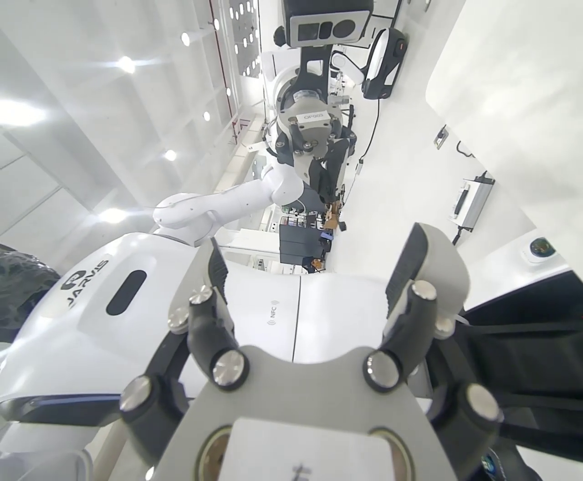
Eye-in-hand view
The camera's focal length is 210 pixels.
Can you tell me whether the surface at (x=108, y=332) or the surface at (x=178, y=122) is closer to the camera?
surface at (x=108, y=332)
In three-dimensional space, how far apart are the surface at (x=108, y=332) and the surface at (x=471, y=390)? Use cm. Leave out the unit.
40.1
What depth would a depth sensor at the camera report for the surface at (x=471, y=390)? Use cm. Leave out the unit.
6.2
